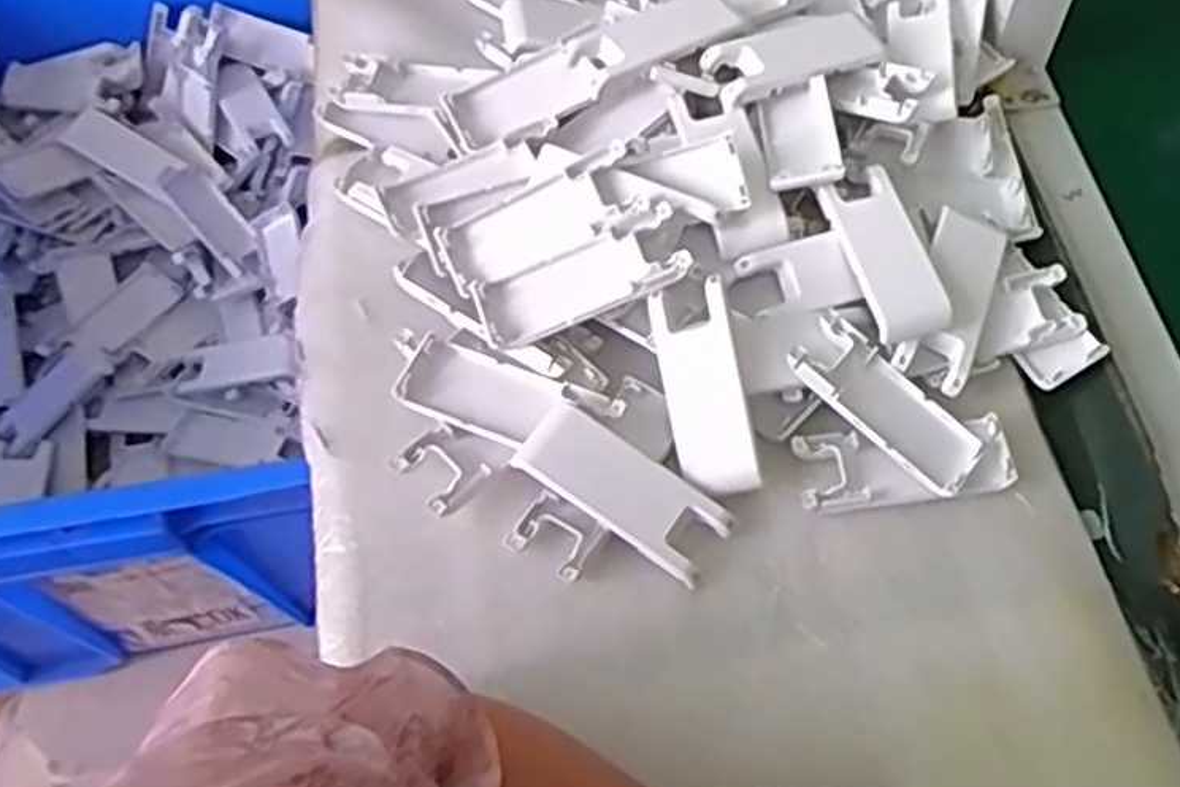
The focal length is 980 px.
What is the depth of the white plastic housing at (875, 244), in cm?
50.3
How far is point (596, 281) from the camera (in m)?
0.478
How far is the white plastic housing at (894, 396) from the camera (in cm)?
48.3
